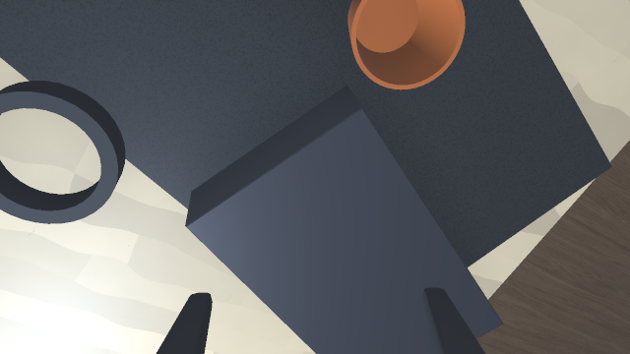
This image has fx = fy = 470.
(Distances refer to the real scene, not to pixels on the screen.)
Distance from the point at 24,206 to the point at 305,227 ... 197 mm
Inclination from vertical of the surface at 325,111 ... 0°
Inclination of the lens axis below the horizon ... 61°
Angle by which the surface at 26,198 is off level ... 90°
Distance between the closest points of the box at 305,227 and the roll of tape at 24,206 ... 52 mm
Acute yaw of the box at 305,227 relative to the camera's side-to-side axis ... 56°
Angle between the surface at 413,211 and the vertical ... 90°
